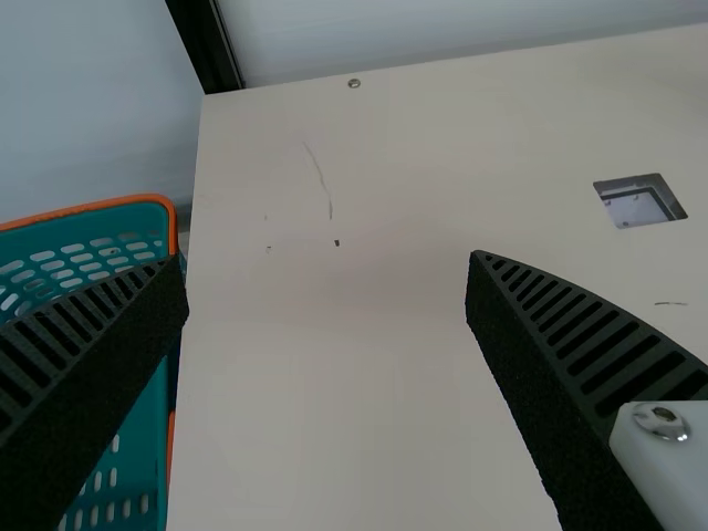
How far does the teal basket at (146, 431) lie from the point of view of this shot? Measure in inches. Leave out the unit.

19.8

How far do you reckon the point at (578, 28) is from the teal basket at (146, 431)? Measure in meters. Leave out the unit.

0.702

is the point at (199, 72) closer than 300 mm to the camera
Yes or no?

No

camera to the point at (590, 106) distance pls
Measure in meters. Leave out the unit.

0.427

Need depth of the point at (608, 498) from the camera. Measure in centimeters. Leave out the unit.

6.1

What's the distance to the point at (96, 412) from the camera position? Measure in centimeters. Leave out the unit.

8.4

